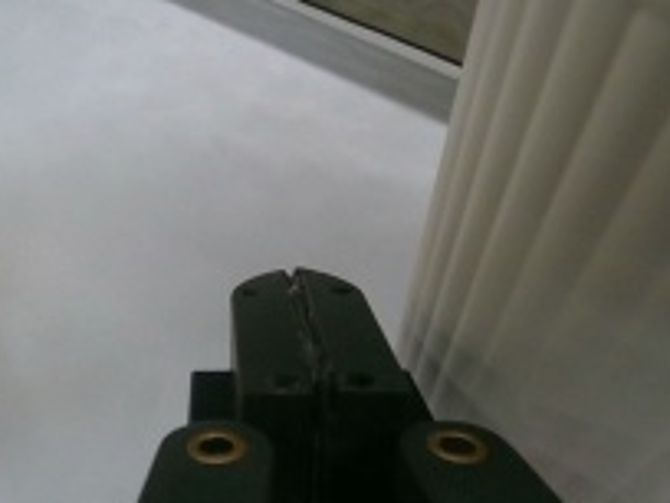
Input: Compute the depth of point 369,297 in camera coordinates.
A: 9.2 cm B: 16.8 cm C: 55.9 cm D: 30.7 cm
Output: B: 16.8 cm
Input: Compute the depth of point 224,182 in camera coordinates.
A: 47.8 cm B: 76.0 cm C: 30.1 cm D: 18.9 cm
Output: D: 18.9 cm
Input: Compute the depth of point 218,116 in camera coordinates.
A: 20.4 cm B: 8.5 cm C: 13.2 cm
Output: A: 20.4 cm
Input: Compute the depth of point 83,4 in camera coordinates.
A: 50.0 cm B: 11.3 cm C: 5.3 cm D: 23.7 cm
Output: D: 23.7 cm
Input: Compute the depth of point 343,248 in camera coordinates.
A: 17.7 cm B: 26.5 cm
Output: A: 17.7 cm
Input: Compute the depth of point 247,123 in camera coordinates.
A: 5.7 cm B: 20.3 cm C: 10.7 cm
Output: B: 20.3 cm
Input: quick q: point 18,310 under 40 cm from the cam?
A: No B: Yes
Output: B: Yes
